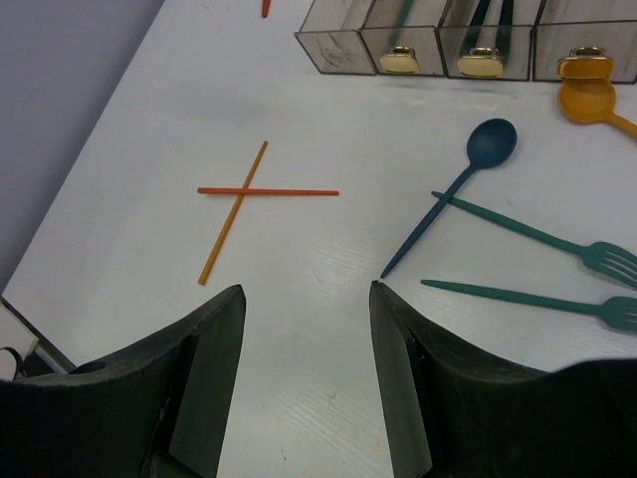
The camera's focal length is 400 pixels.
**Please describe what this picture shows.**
The picture shows a white table with coloured utensils and thin sticks lying on it, a row of transparent compartments at the top, and dark gripper fingers at the bottom.

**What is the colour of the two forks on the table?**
The two forks are dark green.

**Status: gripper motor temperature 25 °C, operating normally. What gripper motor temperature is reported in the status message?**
The reported gripper motor temperature is 25 °C.

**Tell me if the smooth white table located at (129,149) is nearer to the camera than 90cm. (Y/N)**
Y

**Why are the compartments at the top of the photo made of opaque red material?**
The compartments at the top are not opaque red; they are transparent.

